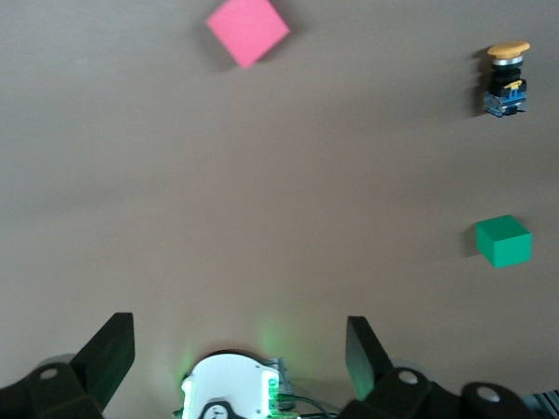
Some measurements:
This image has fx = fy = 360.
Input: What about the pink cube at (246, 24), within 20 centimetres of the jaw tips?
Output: no
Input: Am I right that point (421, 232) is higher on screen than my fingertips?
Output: yes
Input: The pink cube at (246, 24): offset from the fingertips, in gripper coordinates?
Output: 0.6 centimetres to the left, 21.6 centimetres up and 21.0 centimetres forward
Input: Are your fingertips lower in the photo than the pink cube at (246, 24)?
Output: yes
